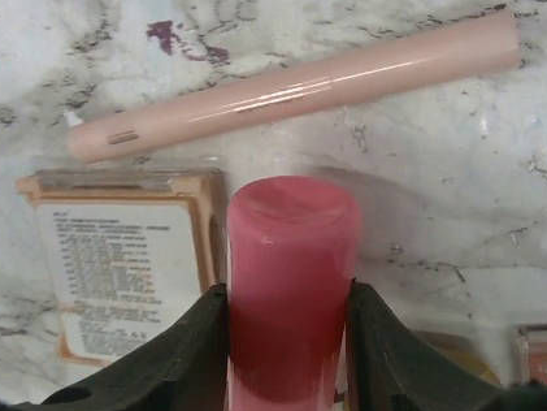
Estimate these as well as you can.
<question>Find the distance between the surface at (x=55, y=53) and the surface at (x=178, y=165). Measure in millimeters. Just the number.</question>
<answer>50</answer>
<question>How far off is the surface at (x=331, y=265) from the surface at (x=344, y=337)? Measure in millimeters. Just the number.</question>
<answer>38</answer>
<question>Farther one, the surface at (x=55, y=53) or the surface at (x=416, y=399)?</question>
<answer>surface at (x=55, y=53)</answer>
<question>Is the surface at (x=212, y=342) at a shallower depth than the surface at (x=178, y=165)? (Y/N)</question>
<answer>Y</answer>
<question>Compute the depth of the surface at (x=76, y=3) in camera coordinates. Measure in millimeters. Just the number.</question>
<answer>155</answer>
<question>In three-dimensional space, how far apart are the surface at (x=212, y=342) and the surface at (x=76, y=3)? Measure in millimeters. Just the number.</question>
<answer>109</answer>
